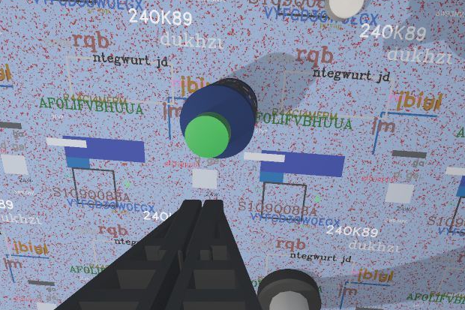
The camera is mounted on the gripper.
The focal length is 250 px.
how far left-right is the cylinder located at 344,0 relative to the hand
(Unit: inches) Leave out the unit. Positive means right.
3.9

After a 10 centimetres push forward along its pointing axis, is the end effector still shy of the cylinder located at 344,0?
yes

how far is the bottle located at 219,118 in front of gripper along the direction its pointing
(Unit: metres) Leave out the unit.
0.090

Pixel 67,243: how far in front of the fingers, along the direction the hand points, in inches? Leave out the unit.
8.3

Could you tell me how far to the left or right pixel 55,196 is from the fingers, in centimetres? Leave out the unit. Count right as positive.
-25.2

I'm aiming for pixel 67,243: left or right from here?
left

